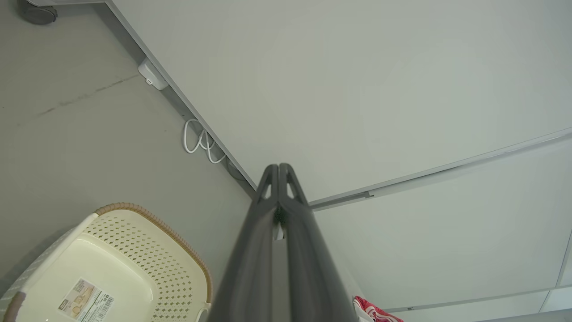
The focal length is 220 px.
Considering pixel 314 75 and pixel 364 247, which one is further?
pixel 364 247

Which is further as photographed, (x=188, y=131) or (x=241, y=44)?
(x=188, y=131)

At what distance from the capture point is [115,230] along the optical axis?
15.94 inches

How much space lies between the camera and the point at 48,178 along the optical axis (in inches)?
15.50

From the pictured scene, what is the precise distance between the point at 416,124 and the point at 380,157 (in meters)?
0.16

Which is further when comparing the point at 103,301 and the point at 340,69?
the point at 340,69

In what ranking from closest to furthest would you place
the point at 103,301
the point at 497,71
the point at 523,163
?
the point at 103,301, the point at 497,71, the point at 523,163

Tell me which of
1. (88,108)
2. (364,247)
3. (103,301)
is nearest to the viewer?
(103,301)

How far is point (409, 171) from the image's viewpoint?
0.81 m

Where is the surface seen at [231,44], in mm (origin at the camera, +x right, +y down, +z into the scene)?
(-156, -308, 608)

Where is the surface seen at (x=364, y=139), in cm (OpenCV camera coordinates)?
(26.8, -5.1, 75.2)

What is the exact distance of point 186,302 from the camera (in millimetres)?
449

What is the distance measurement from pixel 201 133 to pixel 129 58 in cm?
32.4

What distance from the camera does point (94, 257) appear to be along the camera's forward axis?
1.330ft

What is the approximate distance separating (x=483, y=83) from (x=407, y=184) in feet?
1.37

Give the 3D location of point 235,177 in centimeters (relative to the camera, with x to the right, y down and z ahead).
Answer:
(-22.3, 10.2, 95.0)

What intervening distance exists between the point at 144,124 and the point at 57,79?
0.21 meters

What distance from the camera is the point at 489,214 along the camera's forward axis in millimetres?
873

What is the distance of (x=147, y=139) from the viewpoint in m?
0.63

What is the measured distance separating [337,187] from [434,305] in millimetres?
1199

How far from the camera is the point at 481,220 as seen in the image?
89.6 cm

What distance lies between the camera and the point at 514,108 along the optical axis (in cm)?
63.1

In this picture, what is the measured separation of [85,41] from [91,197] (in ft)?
1.37
